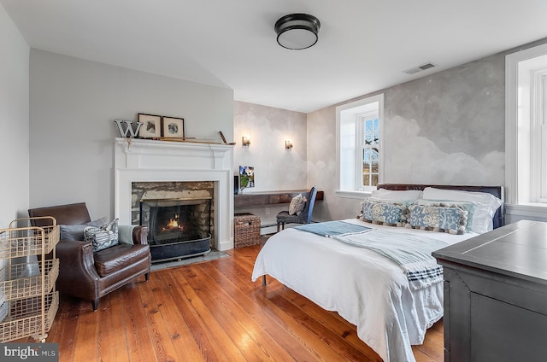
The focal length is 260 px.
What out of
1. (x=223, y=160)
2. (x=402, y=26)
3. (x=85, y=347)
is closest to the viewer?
(x=85, y=347)

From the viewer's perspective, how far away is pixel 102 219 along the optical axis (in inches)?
112

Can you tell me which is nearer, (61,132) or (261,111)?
(61,132)

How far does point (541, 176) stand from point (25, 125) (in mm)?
5462

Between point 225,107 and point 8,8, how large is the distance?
7.89 ft

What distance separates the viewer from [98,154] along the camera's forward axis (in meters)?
3.16

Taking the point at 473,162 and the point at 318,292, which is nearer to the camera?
the point at 318,292

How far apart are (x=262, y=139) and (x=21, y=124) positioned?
11.1 feet

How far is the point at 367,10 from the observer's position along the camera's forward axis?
7.04ft

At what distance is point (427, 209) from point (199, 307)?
2.47m

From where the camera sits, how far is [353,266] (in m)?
1.78

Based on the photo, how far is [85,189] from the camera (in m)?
3.07

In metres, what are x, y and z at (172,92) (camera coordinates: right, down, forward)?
(-1.42, -1.24, 3.64)

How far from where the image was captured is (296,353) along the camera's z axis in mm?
1706

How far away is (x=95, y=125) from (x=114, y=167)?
21.3 inches

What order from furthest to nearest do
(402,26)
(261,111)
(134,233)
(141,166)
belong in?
(261,111) > (141,166) > (134,233) > (402,26)

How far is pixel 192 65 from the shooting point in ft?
10.6

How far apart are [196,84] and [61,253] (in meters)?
2.66

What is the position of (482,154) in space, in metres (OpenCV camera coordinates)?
(2.44, -0.31, 3.04)

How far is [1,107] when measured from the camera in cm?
214

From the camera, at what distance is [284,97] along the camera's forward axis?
4.56m

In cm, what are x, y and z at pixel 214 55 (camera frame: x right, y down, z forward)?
(-67, -143, 298)

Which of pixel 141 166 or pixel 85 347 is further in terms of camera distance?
pixel 141 166
